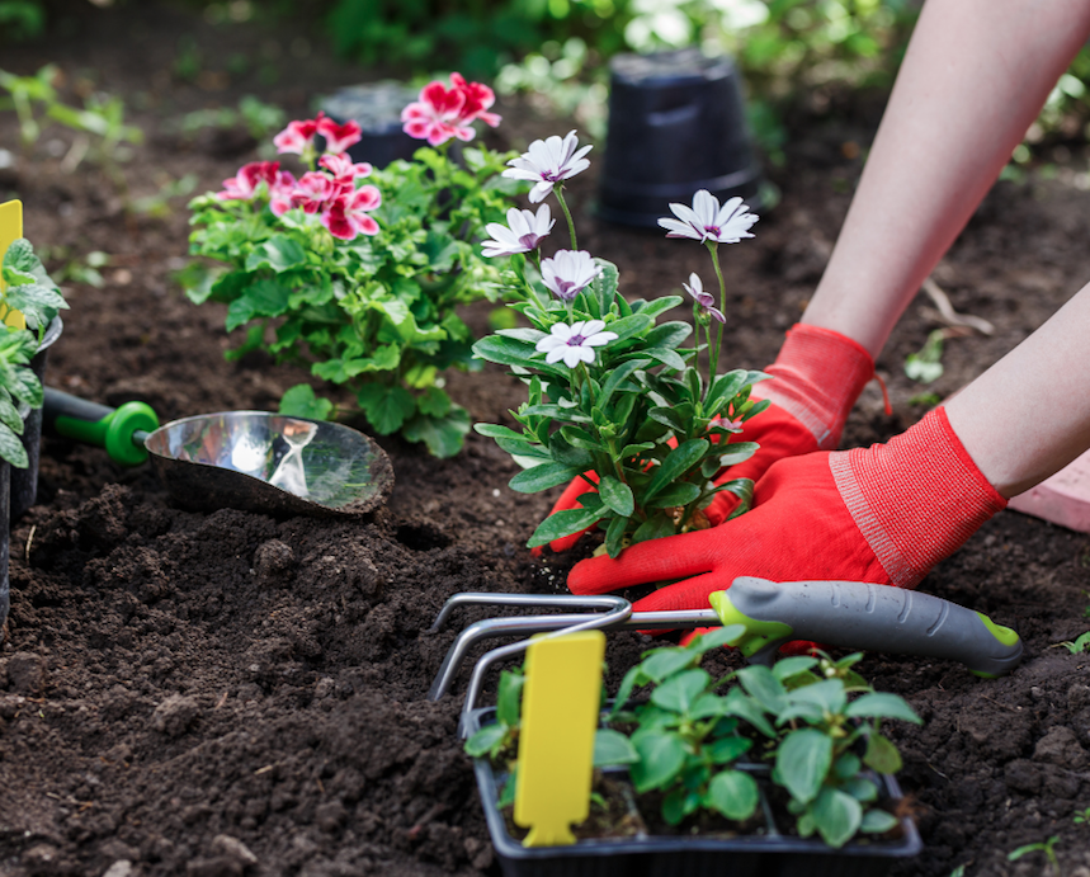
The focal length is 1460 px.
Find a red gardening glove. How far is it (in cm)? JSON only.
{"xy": [822, 523], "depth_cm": 72.3}
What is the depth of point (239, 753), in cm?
64.4
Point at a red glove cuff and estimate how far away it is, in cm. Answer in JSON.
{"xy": [915, 496], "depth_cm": 71.8}
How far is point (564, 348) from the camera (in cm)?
63.3
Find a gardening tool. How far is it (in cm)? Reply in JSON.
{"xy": [768, 622], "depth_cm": 66.1}
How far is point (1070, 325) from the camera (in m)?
0.695
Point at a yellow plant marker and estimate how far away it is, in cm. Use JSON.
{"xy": [557, 735], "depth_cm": 55.1}
